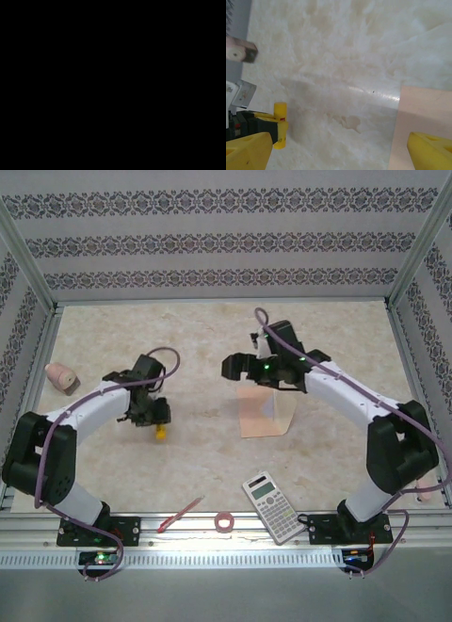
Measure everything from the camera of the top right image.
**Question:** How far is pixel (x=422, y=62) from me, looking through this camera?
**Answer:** It's about 7.5in away.

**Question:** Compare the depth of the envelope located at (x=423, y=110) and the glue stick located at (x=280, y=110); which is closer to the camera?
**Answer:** The envelope is nearer the lens.

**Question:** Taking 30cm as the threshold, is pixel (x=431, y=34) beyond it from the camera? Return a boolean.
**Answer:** false

